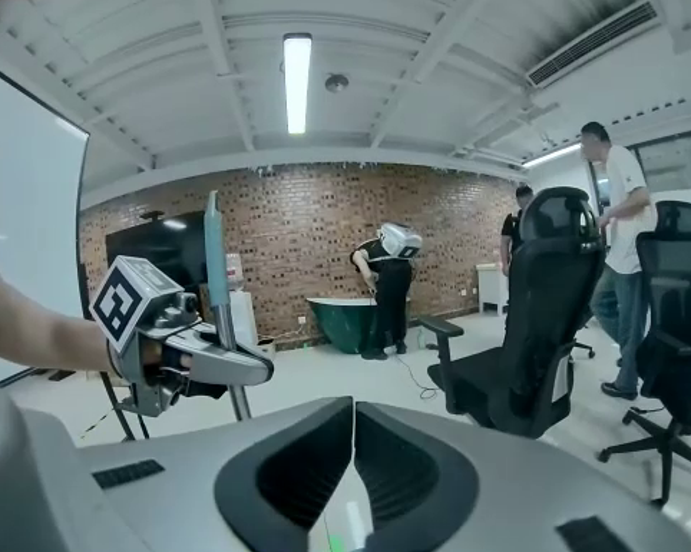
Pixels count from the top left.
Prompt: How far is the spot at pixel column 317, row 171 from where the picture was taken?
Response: Around 2772 millimeters.

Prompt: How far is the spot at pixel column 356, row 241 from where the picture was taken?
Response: Around 2879 millimeters.

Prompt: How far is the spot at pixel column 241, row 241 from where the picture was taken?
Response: Around 2597 millimeters.

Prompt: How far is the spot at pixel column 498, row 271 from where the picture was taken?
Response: Around 2921 millimeters.

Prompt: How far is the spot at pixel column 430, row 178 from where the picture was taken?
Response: Around 3102 millimeters.

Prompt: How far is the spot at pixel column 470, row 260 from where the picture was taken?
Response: Around 3252 millimeters.

